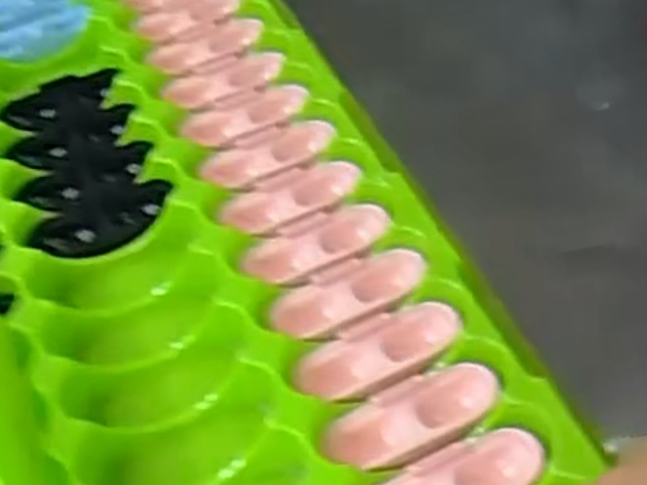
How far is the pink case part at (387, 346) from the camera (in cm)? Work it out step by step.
Endpoints: (298, 389), (458, 314)
Physical span: about 6.6 cm
Span in the image = sqrt((458 - 298)^2 + (389 - 314)^2) = 177 px
Focal length: about 1000 px
Distance = focal length * physical span / span in the image = 1000 * 6.6 / 177 = 37.3 cm
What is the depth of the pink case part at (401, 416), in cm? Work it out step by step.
Endpoints: (329, 457), (497, 376)
Physical span: about 6.5 cm
Span in the image = sqrt((497 - 329)^2 + (457 - 376)^2) = 187 px
Distance = focal length * physical span / span in the image = 1000 * 6.5 / 187 = 34.8 cm
